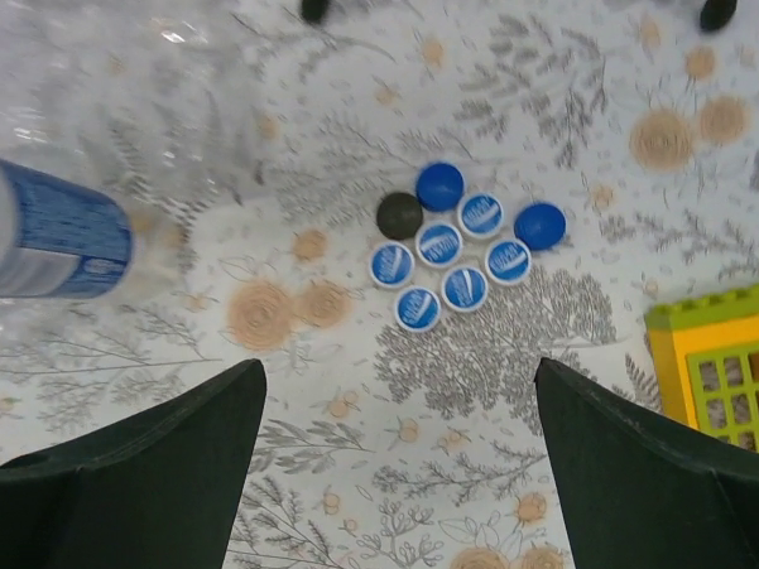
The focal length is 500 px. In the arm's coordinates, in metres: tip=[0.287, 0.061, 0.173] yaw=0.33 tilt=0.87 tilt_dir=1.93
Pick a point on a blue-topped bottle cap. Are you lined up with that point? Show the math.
Blue-topped bottle cap: pixel (417, 308)
Where the gripper would land if it went straight down: (412, 336)
Error right in the image ~ 0.003 m
Error up in the image ~ 0.019 m
Image right, in the arm's axes = (cos(yaw), sin(yaw)) = (cos(0.33), sin(0.33)) = (0.946, 0.324)
Image up, in the arm's axes = (-sin(yaw), cos(yaw)) = (-0.324, 0.946)
Move = error right * image right + error up * image up = 0.003 * (0.946, 0.324) + 0.019 * (-0.324, 0.946) = (-0.003, 0.019) m
New position = tip + move = (0.287, 0.061) + (-0.003, 0.019) = (0.284, 0.080) m
Distance to move = sqrt((-0.003)**2 + 0.019**2) = 0.019 m
Lined up (within 0.02 m)? 0.019 < 0.02, so yes
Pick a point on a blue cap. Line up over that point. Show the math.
Blue cap: pixel (438, 186)
Where the gripper would land if it went straight down: (412, 336)
Error right in the image ~ 0.017 m
Error up in the image ~ 0.093 m
Image right, in the arm's axes = (cos(yaw), sin(yaw)) = (cos(0.33), sin(0.33)) = (0.946, 0.324)
Image up, in the arm's axes = (-sin(yaw), cos(yaw)) = (-0.324, 0.946)
Move = error right * image right + error up * image up = 0.017 * (0.946, 0.324) + 0.093 * (-0.324, 0.946) = (-0.014, 0.093) m
New position = tip + move = (0.287, 0.061) + (-0.014, 0.093) = (0.273, 0.154) m
Distance to move = sqrt((-0.014)**2 + 0.093**2) = 0.094 m
Lined up already (within 0.02 m)? 0.094 >= 0.02, so no
